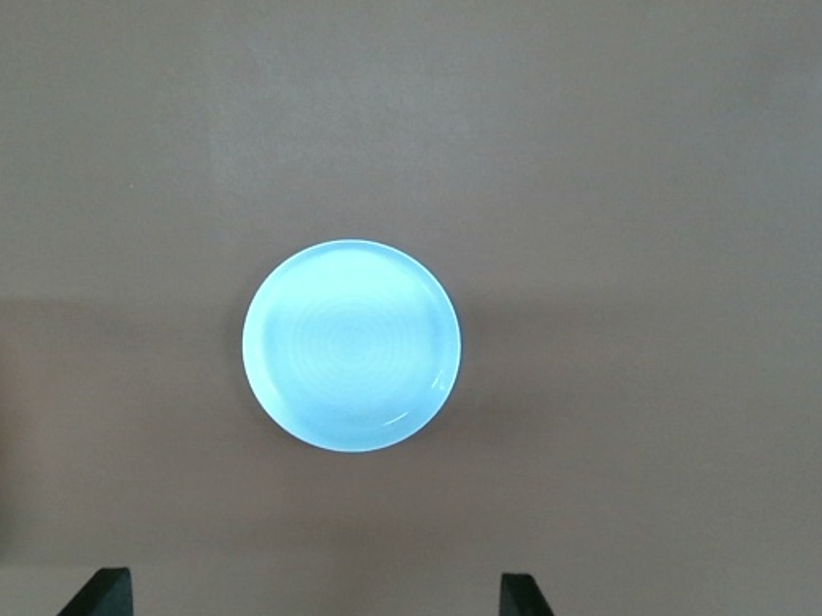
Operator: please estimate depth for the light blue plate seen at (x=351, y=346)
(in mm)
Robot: The distance between the lens and the light blue plate seen at (x=351, y=346) is 545 millimeters.
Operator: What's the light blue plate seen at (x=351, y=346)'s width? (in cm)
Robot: The real width of the light blue plate seen at (x=351, y=346) is roughly 18.6 centimeters.
